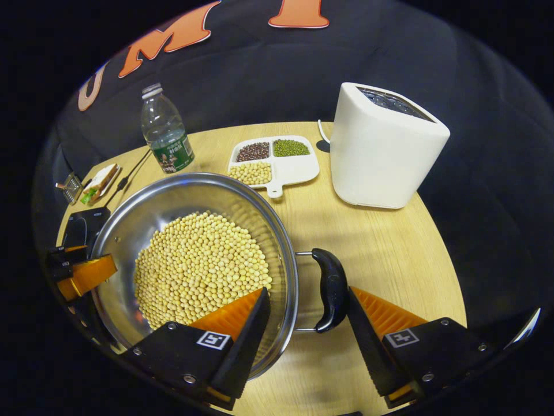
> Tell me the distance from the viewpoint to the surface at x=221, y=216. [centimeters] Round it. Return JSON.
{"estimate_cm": 25}
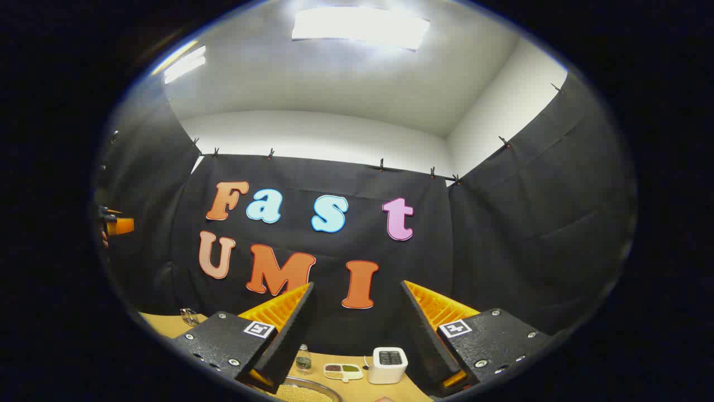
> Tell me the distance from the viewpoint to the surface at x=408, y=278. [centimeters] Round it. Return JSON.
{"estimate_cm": 80}
